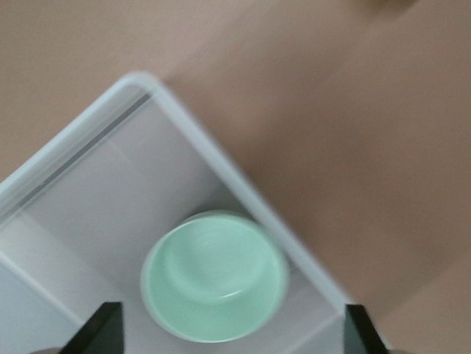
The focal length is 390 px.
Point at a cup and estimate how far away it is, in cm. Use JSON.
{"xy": [214, 276], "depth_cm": 38.4}
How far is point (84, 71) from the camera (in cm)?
32.5
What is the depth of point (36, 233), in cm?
35.4
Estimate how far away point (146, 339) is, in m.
0.394
